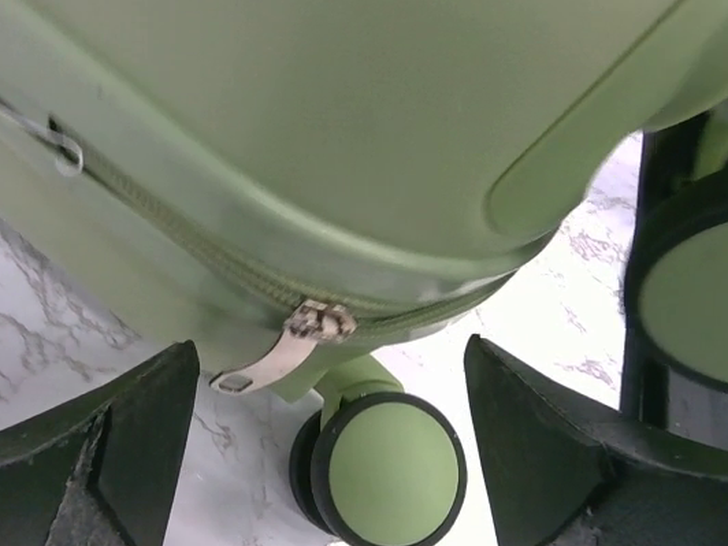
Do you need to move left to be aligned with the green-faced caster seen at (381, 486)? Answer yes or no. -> No.
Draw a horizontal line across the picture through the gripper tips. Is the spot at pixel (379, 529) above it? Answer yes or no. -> No.
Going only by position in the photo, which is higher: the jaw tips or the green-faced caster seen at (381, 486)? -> The jaw tips.
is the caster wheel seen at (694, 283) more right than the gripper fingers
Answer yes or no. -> Yes.
